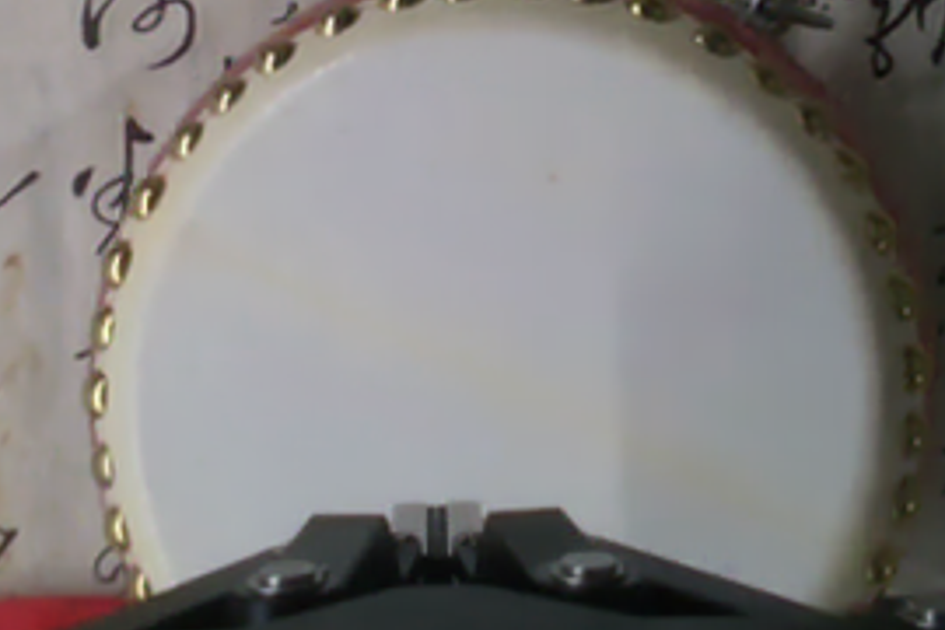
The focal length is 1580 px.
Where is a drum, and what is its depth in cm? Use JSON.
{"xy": [505, 271], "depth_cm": 30.0}
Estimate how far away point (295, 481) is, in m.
0.302
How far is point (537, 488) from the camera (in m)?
0.298
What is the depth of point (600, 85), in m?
0.302
